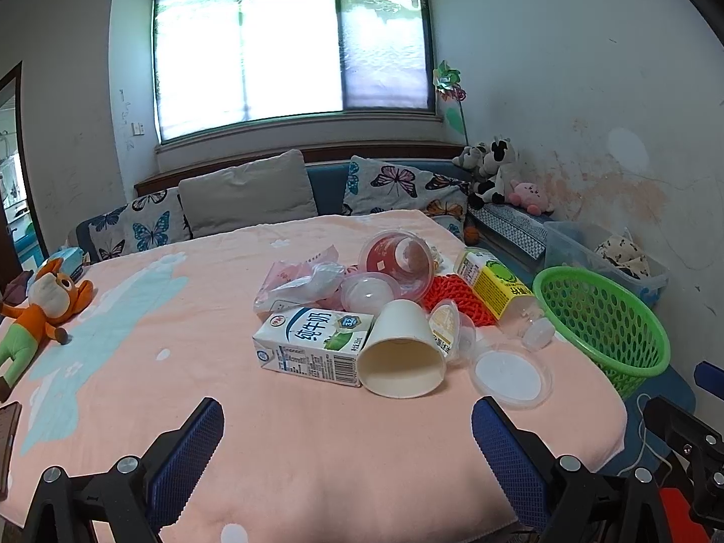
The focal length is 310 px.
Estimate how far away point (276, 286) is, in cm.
33.5
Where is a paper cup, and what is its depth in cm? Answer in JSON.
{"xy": [400, 362], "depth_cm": 26.6}
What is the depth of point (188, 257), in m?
0.591
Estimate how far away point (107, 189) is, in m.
1.251
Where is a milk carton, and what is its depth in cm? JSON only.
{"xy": [319, 344], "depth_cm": 27.3}
